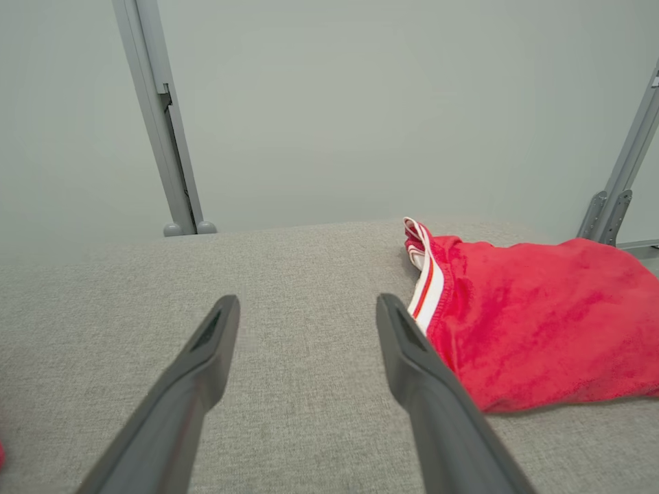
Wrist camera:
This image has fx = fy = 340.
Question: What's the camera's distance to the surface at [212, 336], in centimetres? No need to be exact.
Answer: 8 centimetres.

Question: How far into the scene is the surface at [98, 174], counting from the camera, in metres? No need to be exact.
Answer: 0.65 metres.

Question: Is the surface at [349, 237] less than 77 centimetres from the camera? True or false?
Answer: True.

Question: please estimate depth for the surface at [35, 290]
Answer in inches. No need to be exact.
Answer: 11 inches.

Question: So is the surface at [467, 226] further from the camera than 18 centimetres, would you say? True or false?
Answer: True.

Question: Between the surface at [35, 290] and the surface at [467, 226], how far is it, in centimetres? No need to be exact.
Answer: 46 centimetres.

